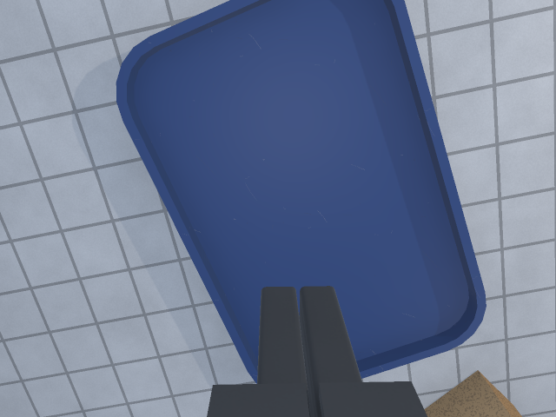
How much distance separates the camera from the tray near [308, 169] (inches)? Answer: about 9 inches
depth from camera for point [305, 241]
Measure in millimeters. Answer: about 249 millimeters
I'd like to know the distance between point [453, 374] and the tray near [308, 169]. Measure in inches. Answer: about 7 inches
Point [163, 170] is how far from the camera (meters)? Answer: about 0.23 meters
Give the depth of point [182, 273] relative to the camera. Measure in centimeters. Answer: about 26 centimeters
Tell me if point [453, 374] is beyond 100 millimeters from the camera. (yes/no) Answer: yes
